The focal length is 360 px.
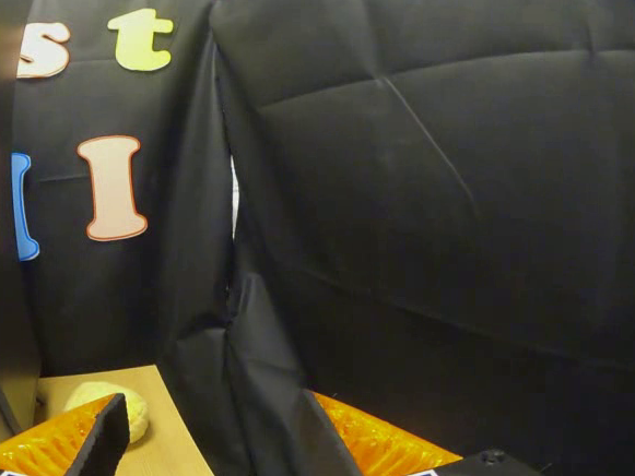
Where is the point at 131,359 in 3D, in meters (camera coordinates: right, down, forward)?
(-0.146, 0.114, 0.241)

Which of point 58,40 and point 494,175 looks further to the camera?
point 58,40

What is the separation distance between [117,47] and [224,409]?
36.2 centimetres

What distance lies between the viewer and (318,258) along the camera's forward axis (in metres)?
0.208

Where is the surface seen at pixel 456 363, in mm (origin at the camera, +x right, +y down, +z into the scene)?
(72, 66, 155)

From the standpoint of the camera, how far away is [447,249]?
149mm

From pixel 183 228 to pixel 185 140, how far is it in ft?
0.271

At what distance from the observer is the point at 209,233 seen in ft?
0.862

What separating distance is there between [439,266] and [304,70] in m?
0.141

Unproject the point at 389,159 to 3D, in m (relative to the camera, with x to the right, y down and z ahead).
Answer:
(0.035, -0.041, 0.161)

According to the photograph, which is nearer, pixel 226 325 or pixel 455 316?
pixel 455 316

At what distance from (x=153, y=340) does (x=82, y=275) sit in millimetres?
85

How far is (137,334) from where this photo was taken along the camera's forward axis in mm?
244

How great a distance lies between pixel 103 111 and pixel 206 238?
0.142 metres

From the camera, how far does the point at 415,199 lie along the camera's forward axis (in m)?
0.155

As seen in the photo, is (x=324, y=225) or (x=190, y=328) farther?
(x=190, y=328)

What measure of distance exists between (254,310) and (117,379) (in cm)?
11.7

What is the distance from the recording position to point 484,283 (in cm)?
14.0

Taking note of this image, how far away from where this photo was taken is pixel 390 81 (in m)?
0.151

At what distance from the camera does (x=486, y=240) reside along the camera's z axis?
13.7 cm

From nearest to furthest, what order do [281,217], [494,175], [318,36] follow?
[494,175]
[318,36]
[281,217]

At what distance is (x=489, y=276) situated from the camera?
139 millimetres

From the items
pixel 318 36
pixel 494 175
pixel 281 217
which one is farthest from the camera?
pixel 281 217
